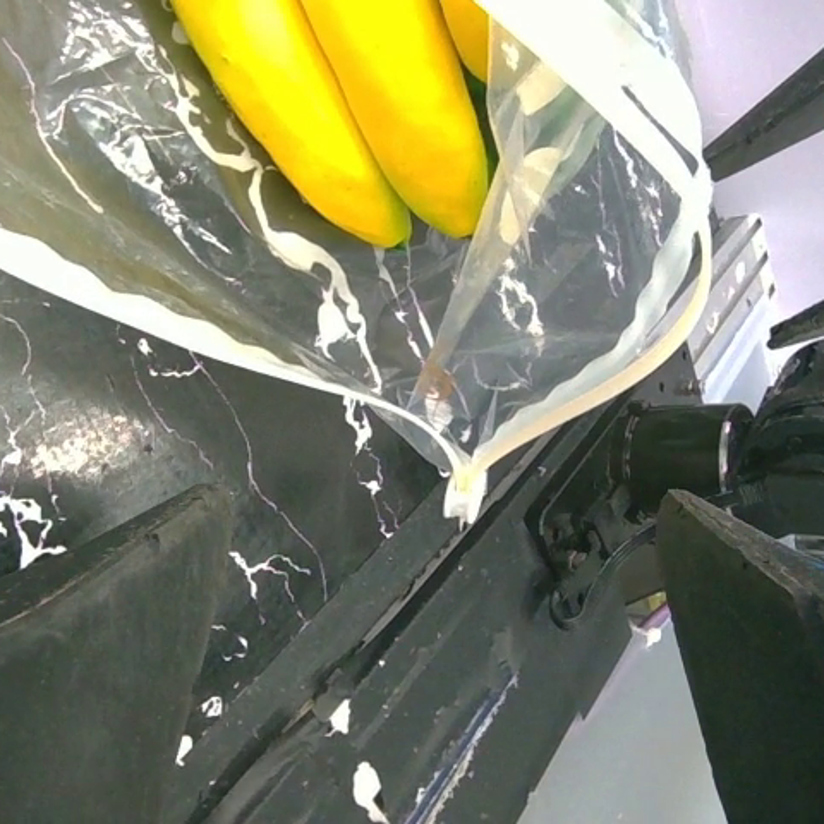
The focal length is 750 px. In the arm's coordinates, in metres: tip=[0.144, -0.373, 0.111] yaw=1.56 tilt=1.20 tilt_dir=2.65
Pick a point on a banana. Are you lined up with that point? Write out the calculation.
Banana: at (249, 35)
Where the gripper would land if it went straight down: (178, 501)
Error right in the picture ~ -0.003 m
Error up in the picture ~ 0.126 m
Picture right, in the arm's axes = (cos(yaw), sin(yaw)) = (cos(1.56), sin(1.56)) = (0.011, 1.000)
Picture up, in the arm's axes = (-sin(yaw), cos(yaw)) = (-1.000, 0.011)
Move = error right * picture right + error up * picture up = -0.003 * (0.011, 1.000) + 0.126 * (-1.000, 0.011) = (-0.126, -0.002) m
Target = tip + move = (0.144, -0.373) + (-0.126, -0.002) = (0.018, -0.375) m
Length of the move = sqrt((-0.126)**2 + (-0.002)**2) = 0.126 m
Lined up (within 0.02 m)? 0.126 >= 0.02, so no
